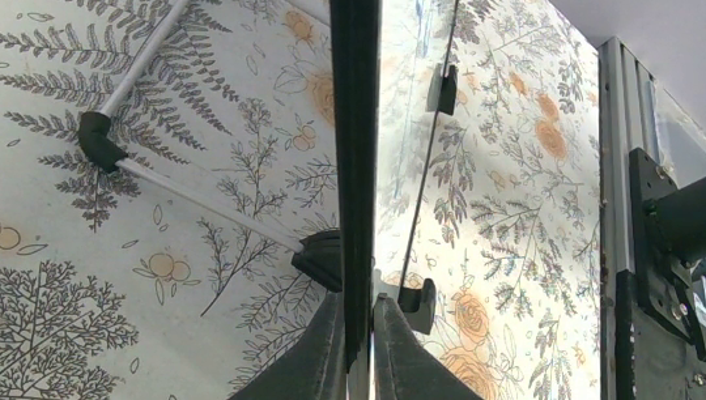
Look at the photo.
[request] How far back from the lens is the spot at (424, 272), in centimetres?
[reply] Roughly 30.9 cm from the viewpoint.
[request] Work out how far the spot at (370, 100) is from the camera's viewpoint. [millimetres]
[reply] Estimated at 84 mm.
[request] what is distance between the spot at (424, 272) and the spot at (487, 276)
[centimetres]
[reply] Somewhere around 5.3 cm.
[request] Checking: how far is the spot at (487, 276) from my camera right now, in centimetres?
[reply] The depth is 34.0 cm.
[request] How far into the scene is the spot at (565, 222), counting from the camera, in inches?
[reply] Around 16.8 in.
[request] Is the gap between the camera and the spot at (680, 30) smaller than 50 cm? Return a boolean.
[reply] false
